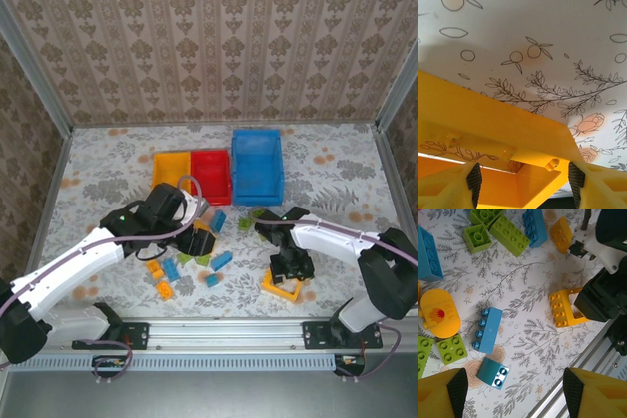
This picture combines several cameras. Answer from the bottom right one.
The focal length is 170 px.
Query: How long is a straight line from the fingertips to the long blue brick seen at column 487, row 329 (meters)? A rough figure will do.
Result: around 0.14 meters
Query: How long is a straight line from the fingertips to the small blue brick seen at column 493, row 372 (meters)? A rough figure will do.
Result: around 0.15 meters
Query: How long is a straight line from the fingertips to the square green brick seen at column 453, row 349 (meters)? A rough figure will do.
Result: around 0.15 meters
